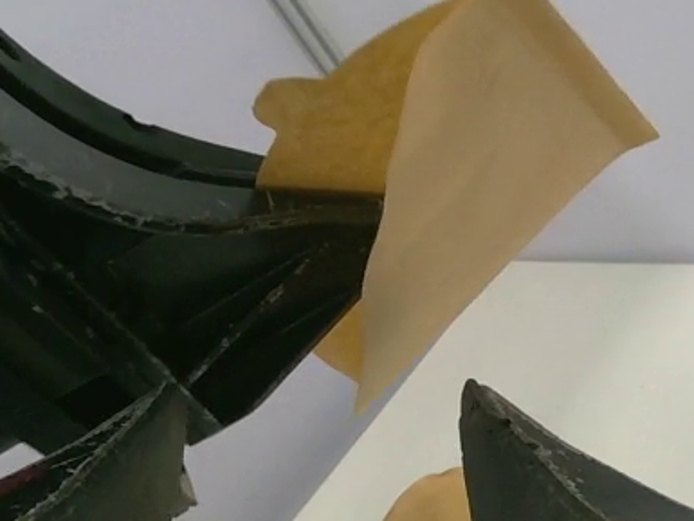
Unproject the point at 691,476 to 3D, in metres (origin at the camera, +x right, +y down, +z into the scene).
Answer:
(0.283, 0.178, 0.570)

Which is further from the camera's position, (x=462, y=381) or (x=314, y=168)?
(x=462, y=381)

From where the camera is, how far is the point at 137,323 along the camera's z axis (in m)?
0.14

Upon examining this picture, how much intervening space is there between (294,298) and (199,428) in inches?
1.52

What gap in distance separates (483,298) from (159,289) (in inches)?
33.96

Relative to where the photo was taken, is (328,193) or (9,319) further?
(328,193)

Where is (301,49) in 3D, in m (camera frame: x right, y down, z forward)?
(-0.059, -0.272, 0.933)

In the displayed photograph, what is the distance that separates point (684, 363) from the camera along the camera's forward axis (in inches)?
26.39

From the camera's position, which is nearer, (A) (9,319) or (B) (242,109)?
(A) (9,319)

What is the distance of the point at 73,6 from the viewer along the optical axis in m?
0.78

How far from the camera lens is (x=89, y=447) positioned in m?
0.10

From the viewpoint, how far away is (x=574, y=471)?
9.6cm

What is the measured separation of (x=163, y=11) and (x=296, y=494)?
630 millimetres

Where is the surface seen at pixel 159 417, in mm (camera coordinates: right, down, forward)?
(-32, 27, 120)

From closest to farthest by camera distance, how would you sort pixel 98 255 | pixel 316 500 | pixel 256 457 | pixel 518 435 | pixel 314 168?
pixel 518 435 → pixel 98 255 → pixel 314 168 → pixel 316 500 → pixel 256 457

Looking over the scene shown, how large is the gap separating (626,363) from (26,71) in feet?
2.27

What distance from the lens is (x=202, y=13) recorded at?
861 mm

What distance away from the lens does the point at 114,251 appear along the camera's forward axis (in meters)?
0.14

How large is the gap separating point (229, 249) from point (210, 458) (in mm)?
780

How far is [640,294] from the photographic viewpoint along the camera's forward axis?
78.4 centimetres

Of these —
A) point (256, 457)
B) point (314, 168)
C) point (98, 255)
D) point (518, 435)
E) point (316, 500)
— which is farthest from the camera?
point (256, 457)

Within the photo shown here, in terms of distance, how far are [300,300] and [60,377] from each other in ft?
0.20

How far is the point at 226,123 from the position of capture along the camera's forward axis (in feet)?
2.88
